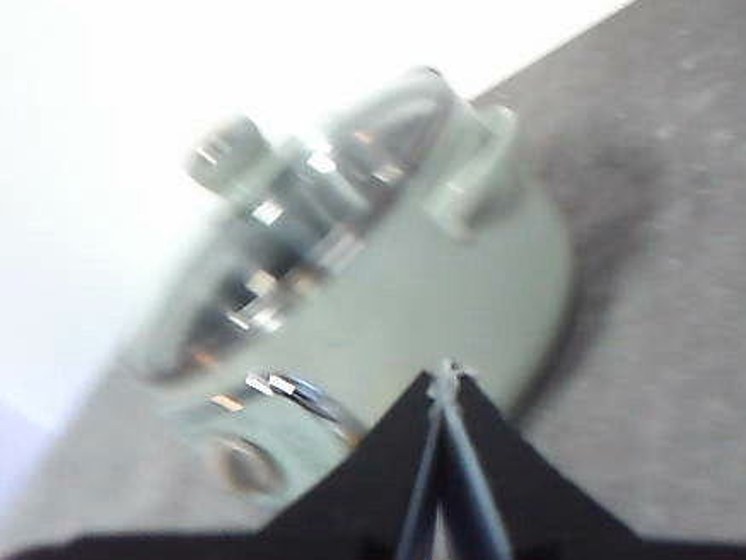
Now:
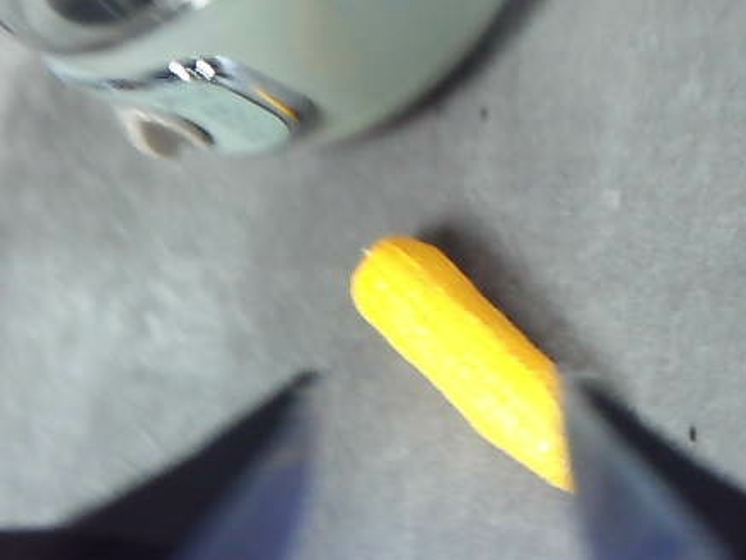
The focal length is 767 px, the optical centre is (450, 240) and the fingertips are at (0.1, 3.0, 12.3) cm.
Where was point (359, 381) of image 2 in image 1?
out of view
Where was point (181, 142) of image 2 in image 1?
[256, 475]
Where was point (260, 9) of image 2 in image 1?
[323, 331]
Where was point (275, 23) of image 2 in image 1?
[335, 345]
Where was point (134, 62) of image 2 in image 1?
[220, 381]
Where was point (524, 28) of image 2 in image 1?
[563, 391]
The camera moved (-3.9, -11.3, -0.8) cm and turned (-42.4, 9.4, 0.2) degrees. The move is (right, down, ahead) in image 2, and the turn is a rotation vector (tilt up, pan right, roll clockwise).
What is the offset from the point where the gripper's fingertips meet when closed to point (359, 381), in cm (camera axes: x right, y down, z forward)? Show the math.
In image 1: out of view, so can't triangulate
Depth by eye ≈ 36.2 cm
Right of the camera = (x − centre x) × depth ÷ focal length = (359 − 450) × 36.2 ÷ 767 = -4.3 cm
Down from the camera = (y − centre y) × depth ÷ focal length = (381 − 240) × 36.2 ÷ 767 = 6.7 cm
Offset = (right, down, depth) − fingertips = (-4.3, 6.7, 36.2) − (0.1, 3.0, 12.3) = (-4.4, 3.7, 23.9) cm
Is that point where the fingertips would close? no
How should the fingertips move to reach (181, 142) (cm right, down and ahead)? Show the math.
In image 1: (256, 475)
Lens distortion: small
With the camera's turn undone = (256, 475) rotated by (42.4, -9.4, -0.2) degrees = (93, -128)
Disparity in y = -128 − 142 = -270 px
Pixels from centre = -128 − 240 = -368 px
Depth = (focal length × move down − pixels from centre × move ahead) ÷ disparity = (767 × (-11.3) − (-368) × (-0.8)) ÷ (-270) = (-8667.1 − 294.4) ÷ (-270) = -8961.5 ÷ (-270) = 33.2 cm
Right of the camera = (x − centre x) × depth ÷ focal length = (181 − 450) × 33.2 ÷ 767 = -11.6 cm
Down from the camera = (y − centre y) × depth ÷ focal length = (142 − 240) × 33.2 ÷ 767 = -4.2 cm
Offset = (right, down, depth) − fingertips = (-11.6, -4.2, 33.2) − (0.1, 3.0, 12.3) = (-11.7, -7.2, 20.9) cm
Is that point where the fingertips would close? no
